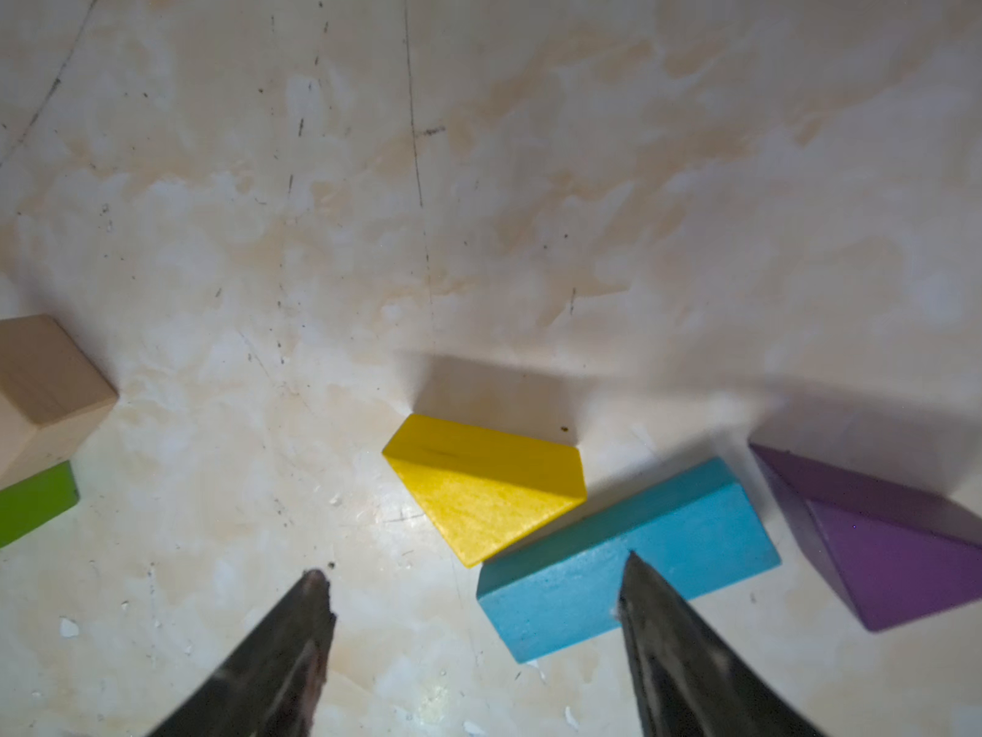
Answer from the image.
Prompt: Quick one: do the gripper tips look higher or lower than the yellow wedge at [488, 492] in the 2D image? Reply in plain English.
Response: The gripper tips are lower in the 2D image.

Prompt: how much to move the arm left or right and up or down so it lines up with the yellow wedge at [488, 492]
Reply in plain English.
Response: That's 0.002 m to the right and 0.005 m up.

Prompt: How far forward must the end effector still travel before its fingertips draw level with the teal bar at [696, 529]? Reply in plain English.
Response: It's 0.027 m.

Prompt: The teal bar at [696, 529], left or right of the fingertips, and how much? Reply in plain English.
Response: Around 0.065 m to the right.

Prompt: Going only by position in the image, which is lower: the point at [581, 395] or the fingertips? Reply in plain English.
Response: The fingertips are lower in the image.

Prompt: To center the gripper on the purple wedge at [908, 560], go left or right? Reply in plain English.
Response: I'm going with right.

